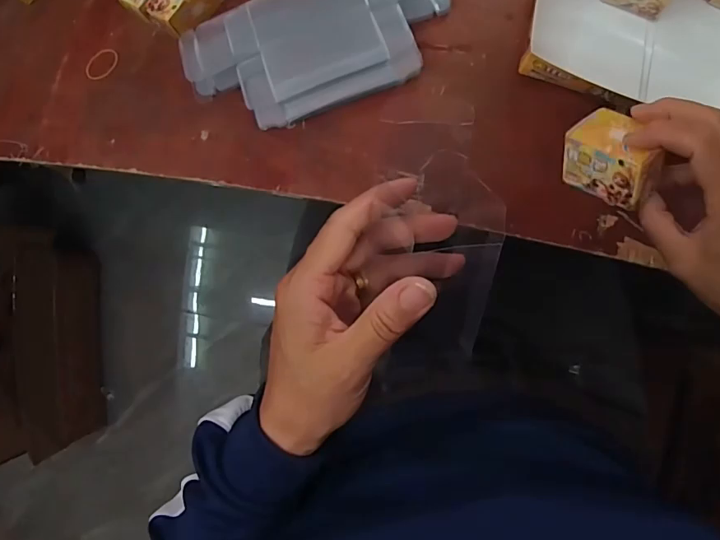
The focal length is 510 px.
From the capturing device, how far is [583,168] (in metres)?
0.264

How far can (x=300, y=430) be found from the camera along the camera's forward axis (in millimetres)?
261

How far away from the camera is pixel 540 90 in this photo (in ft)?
1.134

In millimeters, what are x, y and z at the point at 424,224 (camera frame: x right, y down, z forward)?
(36, -26, 288)

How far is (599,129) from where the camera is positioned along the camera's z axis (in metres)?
0.259

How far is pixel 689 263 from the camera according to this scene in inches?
9.65

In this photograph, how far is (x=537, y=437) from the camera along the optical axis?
301 millimetres

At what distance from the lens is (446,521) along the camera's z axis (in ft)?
0.772

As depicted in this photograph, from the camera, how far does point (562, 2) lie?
360 millimetres

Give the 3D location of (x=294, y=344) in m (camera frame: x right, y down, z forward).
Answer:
(-0.034, 0.037, 0.253)

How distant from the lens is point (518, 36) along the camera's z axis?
13.74 inches

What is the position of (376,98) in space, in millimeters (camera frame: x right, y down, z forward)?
(7, -126, 361)
